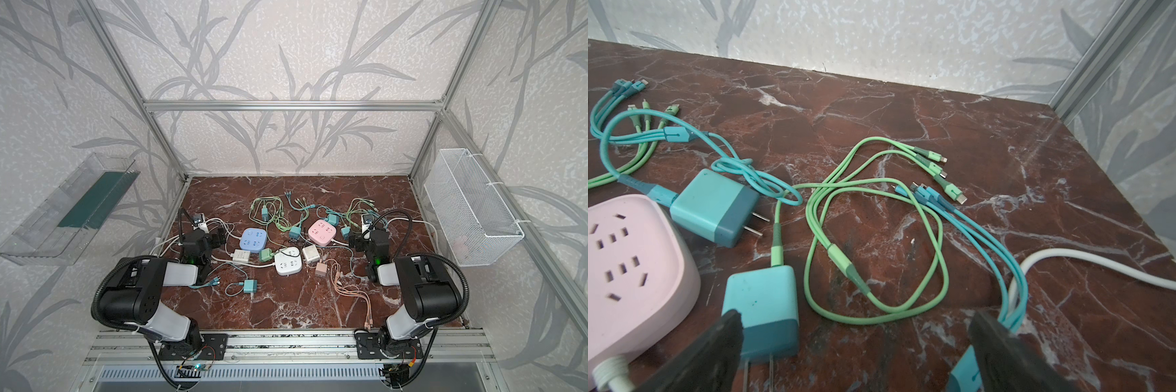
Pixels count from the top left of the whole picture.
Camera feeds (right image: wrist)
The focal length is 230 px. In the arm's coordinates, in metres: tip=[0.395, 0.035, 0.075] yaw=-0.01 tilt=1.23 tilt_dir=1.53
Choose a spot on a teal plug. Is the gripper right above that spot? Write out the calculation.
Teal plug: pixel (761, 301)
Where the gripper would land: (842, 355)
Error right in the picture: about -0.048 m
Error up in the picture: about 0.020 m
Picture right, in the arm's axes = (cos(yaw), sin(yaw)) = (cos(-0.01), sin(-0.01)) = (1.000, -0.010)
Picture up, in the arm's axes = (-sin(yaw), cos(yaw)) = (0.010, 1.000)
Move = error right * picture right + error up * picture up = -0.048 * (1.000, -0.010) + 0.020 * (0.010, 1.000) = (-0.048, 0.020) m
New position = tip + move = (0.395, 0.035) + (-0.048, 0.020) = (0.347, 0.055) m
Length of the move = sqrt((-0.048)^2 + 0.020^2) = 0.052 m
Lined up (within 0.02 m)? 0.052 >= 0.02, so no
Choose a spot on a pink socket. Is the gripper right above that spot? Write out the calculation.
Pink socket: pixel (605, 266)
Where the gripper would land: (842, 355)
Error right in the picture: about -0.140 m
Error up in the picture: about 0.035 m
Picture right, in the arm's axes = (cos(yaw), sin(yaw)) = (cos(-0.01), sin(-0.01)) = (1.000, -0.010)
Picture up, in the arm's axes = (-sin(yaw), cos(yaw)) = (0.010, 1.000)
Move = error right * picture right + error up * picture up = -0.140 * (1.000, -0.010) + 0.035 * (0.010, 1.000) = (-0.140, 0.036) m
New position = tip + move = (0.395, 0.035) + (-0.140, 0.036) = (0.255, 0.071) m
Length of the move = sqrt((-0.140)^2 + 0.036^2) = 0.145 m
Lined up (within 0.02 m)? 0.145 >= 0.02, so no
